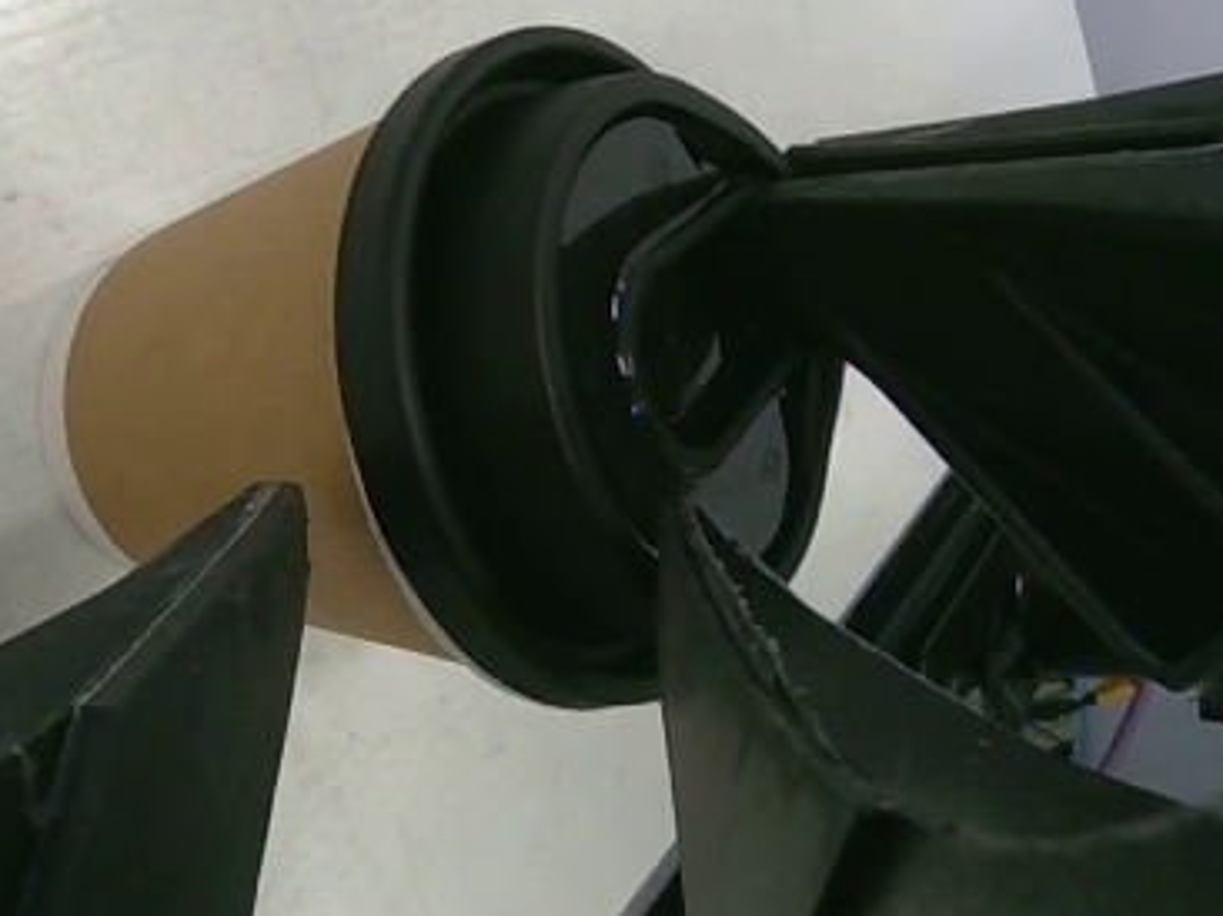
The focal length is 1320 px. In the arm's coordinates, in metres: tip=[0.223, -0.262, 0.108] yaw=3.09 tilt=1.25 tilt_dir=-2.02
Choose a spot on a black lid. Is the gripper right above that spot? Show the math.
Black lid: at (476, 392)
Spot straight below the gripper: (473, 523)
Offset right in the picture ≈ -0.006 m
Offset up in the picture ≈ 0.014 m
Picture right, in the arm's axes = (cos(yaw), sin(yaw)) = (cos(3.09), sin(3.09)) = (-0.999, 0.052)
Picture up, in the arm's axes = (-sin(yaw), cos(yaw)) = (-0.052, -0.999)
Move = offset right × picture right + offset up × picture up = -0.006 × (-0.999, 0.052) + 0.014 × (-0.052, -0.999) = (0.005, -0.014) m
Goal = tip + move = (0.223, -0.262) + (0.005, -0.014) = (0.228, -0.276) m
Distance to move = √(0.005² + (-0.014)²) = 0.015 m
Lined up (within 0.02 m)? 0.015 < 0.02, so yes
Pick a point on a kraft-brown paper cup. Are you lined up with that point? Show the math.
Kraft-brown paper cup: at (218, 392)
Spot straight below the gripper: (473, 523)
Offset right in the picture ≈ -0.008 m
Offset up in the picture ≈ 0.019 m
Picture right, in the arm's axes = (cos(yaw), sin(yaw)) = (cos(3.09), sin(3.09)) = (-0.999, 0.052)
Picture up, in the arm's axes = (-sin(yaw), cos(yaw)) = (-0.052, -0.999)
Move = offset right × picture right + offset up × picture up = -0.008 × (-0.999, 0.052) + 0.019 × (-0.052, -0.999) = (0.007, -0.019) m
Goal = tip + move = (0.223, -0.262) + (0.007, -0.019) = (0.230, -0.281) m
Distance to move = √(0.007² + (-0.019)²) = 0.02025 m
Lined up (within 0.02 m)? 0.02025 ≥ 0.02, so no
